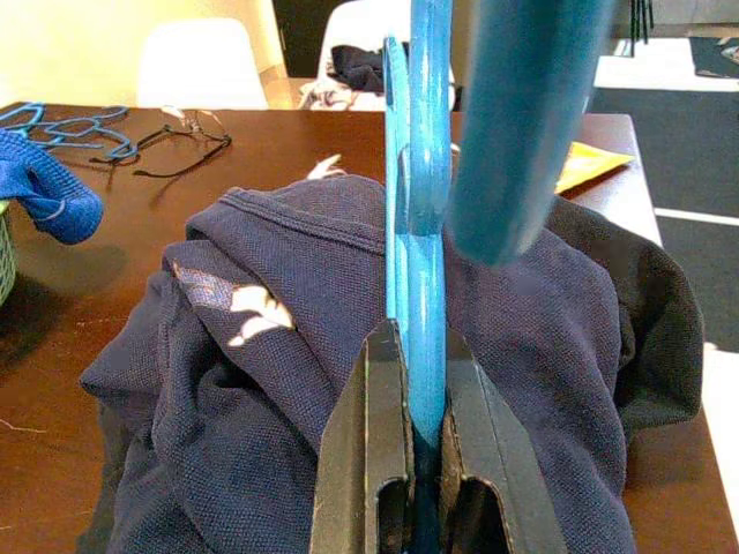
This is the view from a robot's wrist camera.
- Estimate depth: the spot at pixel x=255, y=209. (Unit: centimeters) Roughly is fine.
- approx. 21 centimeters
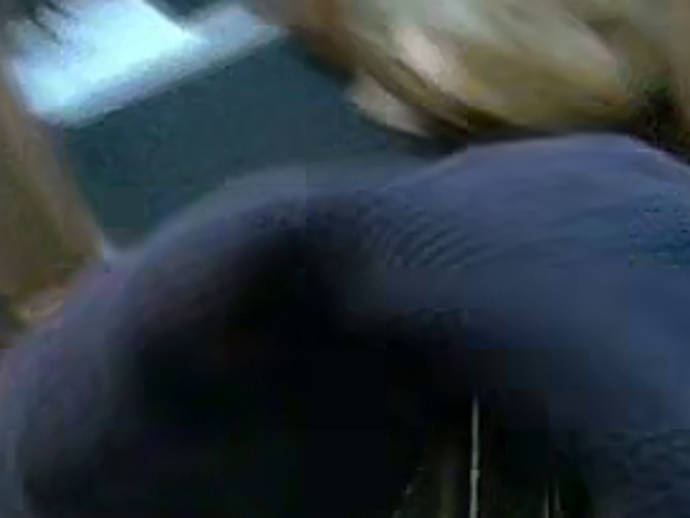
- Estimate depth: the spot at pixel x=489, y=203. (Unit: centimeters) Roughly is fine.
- approx. 9 centimeters
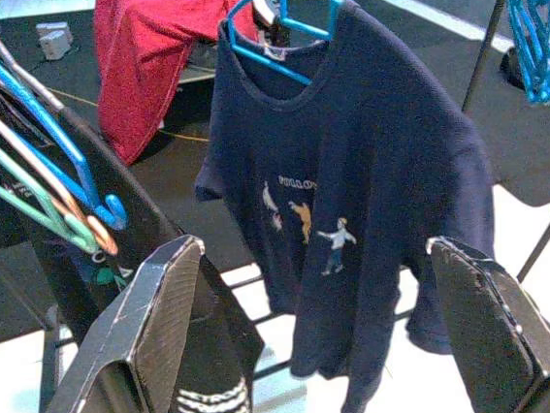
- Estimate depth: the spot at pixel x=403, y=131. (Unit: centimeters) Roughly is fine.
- approx. 32 centimeters
